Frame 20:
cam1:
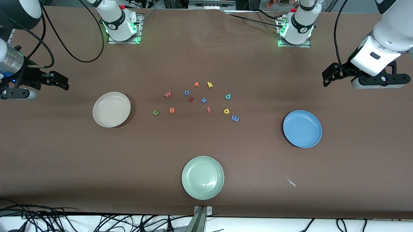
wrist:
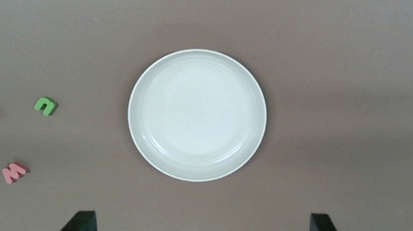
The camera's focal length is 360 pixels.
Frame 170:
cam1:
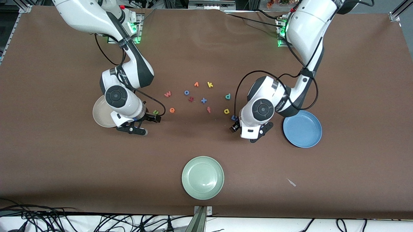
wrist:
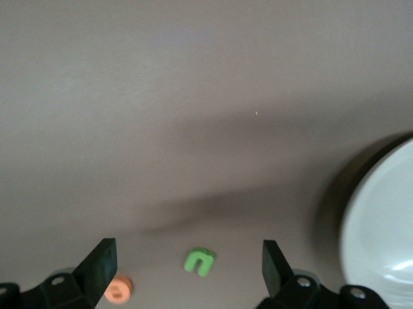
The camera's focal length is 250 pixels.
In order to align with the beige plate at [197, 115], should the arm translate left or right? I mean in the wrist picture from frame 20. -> left
